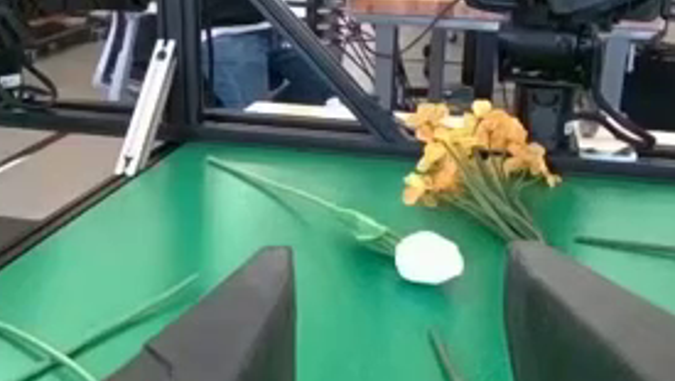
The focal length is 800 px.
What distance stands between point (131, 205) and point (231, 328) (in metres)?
0.612

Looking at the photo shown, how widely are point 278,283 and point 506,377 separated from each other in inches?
14.62

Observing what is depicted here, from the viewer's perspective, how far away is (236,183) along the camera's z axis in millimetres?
718

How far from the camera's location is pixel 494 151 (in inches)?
27.46

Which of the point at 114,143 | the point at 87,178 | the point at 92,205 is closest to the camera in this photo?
the point at 92,205

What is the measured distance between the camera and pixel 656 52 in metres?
2.697

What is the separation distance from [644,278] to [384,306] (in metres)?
0.184

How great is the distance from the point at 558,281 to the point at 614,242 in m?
0.542

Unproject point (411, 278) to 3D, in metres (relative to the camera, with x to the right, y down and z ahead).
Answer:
(0.048, 0.057, 0.527)

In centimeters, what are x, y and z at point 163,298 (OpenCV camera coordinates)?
(-11.1, 6.8, 50.9)

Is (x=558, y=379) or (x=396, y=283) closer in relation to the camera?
(x=558, y=379)

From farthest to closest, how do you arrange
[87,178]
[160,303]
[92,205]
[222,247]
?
[87,178] > [92,205] > [222,247] > [160,303]

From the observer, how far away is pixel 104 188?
0.701 metres

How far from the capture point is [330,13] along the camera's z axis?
2.186 m

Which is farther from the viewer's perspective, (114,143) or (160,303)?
(114,143)

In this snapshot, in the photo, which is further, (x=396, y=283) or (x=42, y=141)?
(x=42, y=141)

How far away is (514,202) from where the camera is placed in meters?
0.638

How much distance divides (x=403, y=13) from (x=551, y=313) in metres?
1.970

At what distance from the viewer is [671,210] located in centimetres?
67.1

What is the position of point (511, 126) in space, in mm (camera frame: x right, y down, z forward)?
(152, -57, 700)

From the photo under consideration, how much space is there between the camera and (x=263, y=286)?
0.298 feet

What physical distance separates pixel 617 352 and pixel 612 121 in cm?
75.9

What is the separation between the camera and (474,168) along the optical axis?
2.184 ft
